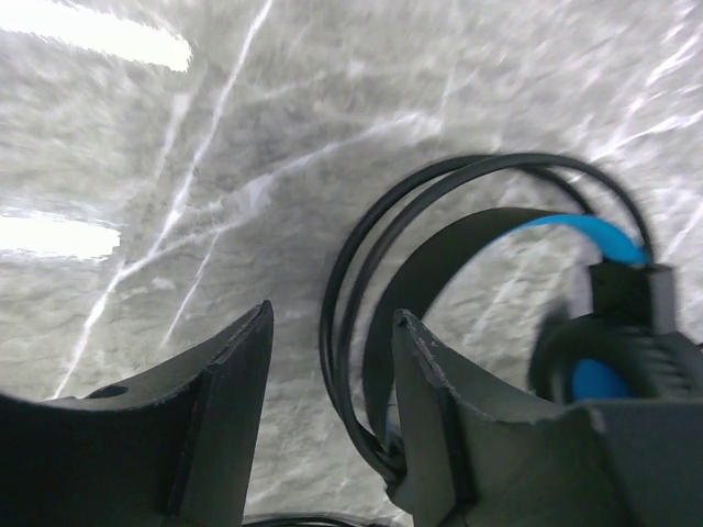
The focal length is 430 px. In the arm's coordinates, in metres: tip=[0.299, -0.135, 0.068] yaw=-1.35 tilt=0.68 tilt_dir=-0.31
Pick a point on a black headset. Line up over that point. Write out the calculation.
Black headset: at (626, 350)
Spot straight below the gripper: (291, 268)
Error right in the image ≈ 0.155 m
Error up in the image ≈ -0.042 m
Image right, in the arm's axes = (cos(yaw), sin(yaw)) = (cos(-1.35), sin(-1.35)) = (0.219, -0.976)
Image up, in the arm's axes = (-sin(yaw), cos(yaw)) = (0.976, 0.219)
Move = error right × image right + error up × image up = 0.155 × (0.219, -0.976) + (-0.042) × (0.976, 0.219) = (-0.007, -0.160) m
New position = tip + move = (0.299, -0.135) + (-0.007, -0.160) = (0.292, -0.295) m
Length of the move = √((-0.007)² + (-0.160)²) = 0.160 m
Lined up before moving (within 0.02 m)? 0.160 ≥ 0.02, so no
